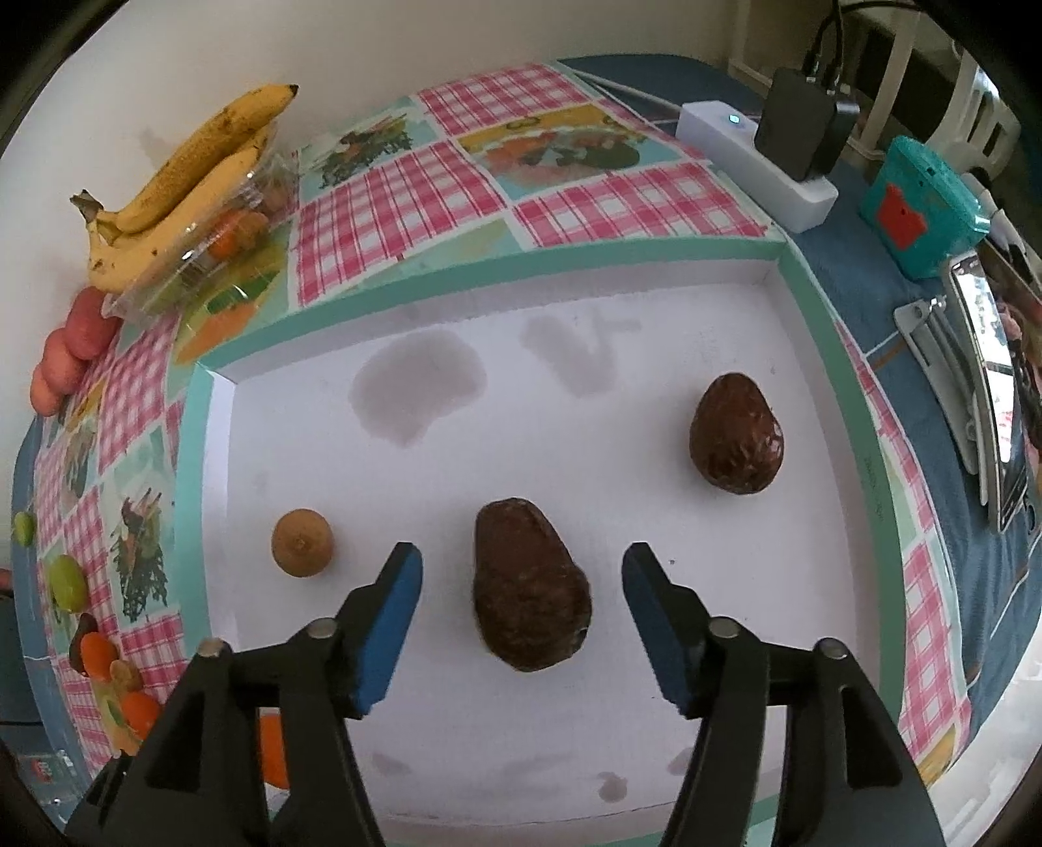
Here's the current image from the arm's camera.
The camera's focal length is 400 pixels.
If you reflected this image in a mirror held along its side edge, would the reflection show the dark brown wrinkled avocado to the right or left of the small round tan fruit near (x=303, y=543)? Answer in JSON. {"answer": "left"}
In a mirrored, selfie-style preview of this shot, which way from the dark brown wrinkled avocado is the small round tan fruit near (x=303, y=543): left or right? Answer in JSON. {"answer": "right"}
